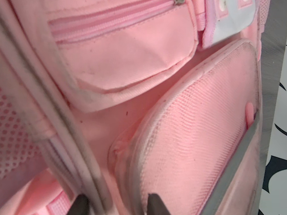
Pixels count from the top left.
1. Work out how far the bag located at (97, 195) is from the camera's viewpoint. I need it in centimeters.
It's about 8.6cm away.
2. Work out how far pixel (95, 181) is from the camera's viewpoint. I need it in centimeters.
It's about 8.6cm away.
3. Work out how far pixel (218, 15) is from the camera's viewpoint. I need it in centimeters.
It's about 16.2cm away.
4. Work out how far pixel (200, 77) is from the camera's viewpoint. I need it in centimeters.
It's about 13.9cm away.
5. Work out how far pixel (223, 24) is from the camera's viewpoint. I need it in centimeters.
It's about 17.4cm away.
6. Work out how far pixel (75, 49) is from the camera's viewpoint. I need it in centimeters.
It's about 7.7cm away.
